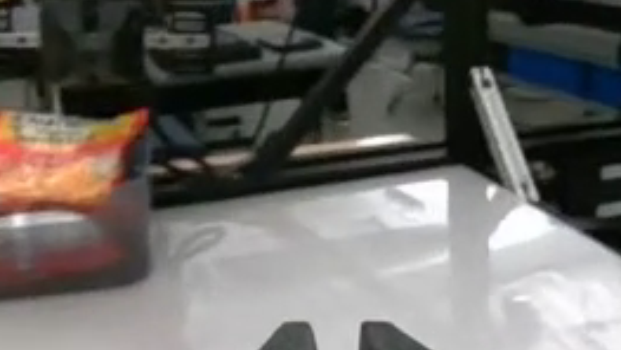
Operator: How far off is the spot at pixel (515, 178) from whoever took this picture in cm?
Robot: 73.0 centimeters
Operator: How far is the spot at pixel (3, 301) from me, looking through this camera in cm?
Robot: 55.9 centimeters
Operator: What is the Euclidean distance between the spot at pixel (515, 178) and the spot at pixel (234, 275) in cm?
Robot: 30.1 centimeters
